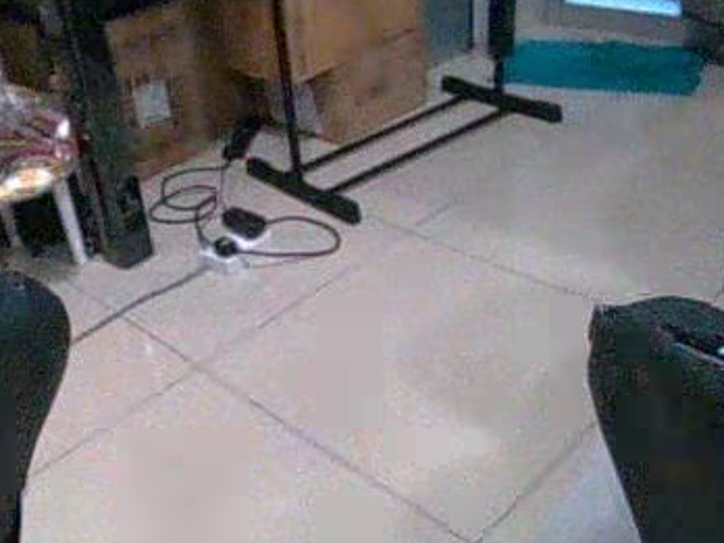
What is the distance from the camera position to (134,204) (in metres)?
1.648

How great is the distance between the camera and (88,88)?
149.0cm

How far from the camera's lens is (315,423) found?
1.301 meters

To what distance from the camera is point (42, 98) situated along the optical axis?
1.487 m

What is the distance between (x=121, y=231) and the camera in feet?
5.402

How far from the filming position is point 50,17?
1.417 meters

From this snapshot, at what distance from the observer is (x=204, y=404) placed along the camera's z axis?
4.416 ft

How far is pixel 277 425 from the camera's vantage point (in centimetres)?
130.0

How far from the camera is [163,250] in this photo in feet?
5.651

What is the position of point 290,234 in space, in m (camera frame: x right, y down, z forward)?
(-0.148, -0.077, 1.747)

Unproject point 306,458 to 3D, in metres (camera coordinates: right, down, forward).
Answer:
(-0.081, 0.272, 1.242)
